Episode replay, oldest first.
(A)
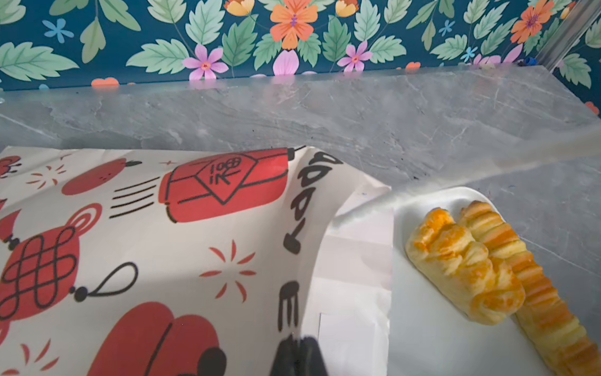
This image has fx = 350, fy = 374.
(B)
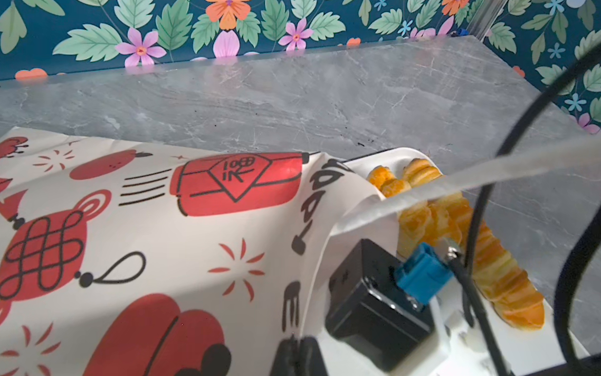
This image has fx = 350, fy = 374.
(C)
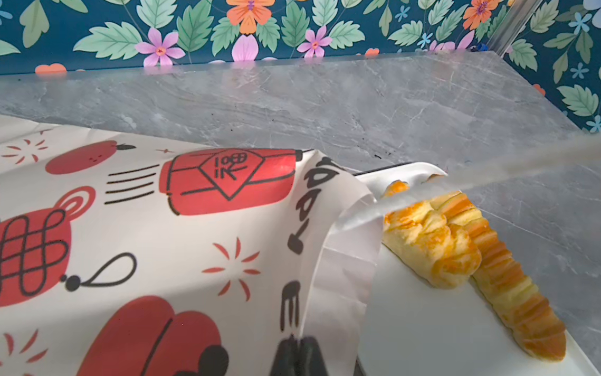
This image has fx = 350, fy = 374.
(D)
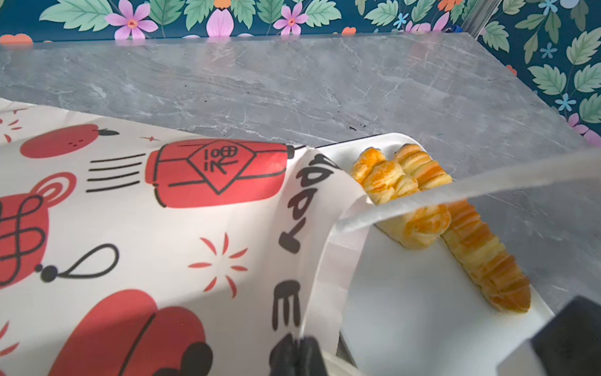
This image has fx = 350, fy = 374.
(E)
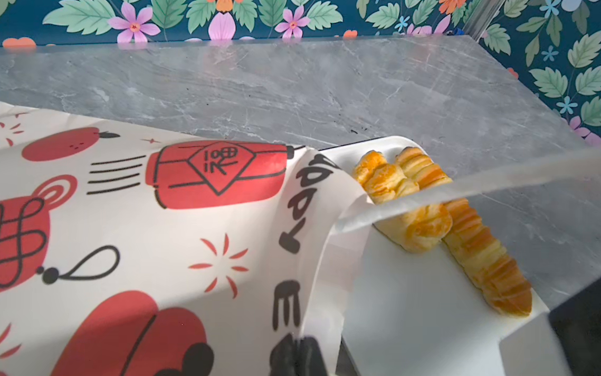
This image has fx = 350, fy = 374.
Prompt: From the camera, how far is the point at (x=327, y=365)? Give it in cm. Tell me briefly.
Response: Roughly 10.5 cm.

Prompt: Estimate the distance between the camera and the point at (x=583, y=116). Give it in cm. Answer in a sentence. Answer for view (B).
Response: I'd say 68.2 cm.

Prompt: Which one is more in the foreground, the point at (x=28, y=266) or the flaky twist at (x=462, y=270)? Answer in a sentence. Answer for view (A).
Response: It's the point at (x=28, y=266).

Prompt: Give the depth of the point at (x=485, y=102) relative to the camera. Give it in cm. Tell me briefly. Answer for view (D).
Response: Depth: 60.8 cm.

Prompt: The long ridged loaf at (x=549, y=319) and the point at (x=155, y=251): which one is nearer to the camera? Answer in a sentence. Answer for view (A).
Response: The nearer one is the point at (x=155, y=251).

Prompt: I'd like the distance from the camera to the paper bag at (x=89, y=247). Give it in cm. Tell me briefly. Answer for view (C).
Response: Depth: 17.3 cm.

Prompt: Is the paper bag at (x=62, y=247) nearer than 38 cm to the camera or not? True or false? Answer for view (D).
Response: True.

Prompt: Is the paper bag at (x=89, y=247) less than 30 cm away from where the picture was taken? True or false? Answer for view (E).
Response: True.

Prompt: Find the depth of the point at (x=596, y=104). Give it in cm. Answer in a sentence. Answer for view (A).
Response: The depth is 69.7 cm.

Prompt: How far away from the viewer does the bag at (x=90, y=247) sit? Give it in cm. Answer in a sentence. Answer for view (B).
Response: The camera is 18.0 cm from the bag at (x=90, y=247).

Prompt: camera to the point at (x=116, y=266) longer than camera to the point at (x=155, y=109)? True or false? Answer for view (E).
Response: False.

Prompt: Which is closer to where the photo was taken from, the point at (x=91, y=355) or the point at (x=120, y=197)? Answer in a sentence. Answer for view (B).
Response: The point at (x=91, y=355) sits closer.

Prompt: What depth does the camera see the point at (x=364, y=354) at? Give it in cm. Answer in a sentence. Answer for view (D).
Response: The camera is 30.3 cm from the point at (x=364, y=354).

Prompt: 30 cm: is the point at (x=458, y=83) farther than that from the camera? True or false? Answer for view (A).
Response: True.

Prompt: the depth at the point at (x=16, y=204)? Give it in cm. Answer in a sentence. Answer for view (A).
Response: That's 23.3 cm.

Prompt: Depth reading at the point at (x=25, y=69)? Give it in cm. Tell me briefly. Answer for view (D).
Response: Approximately 37.6 cm.

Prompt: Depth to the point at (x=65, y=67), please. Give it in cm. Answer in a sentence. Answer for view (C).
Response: It's about 43.7 cm away.

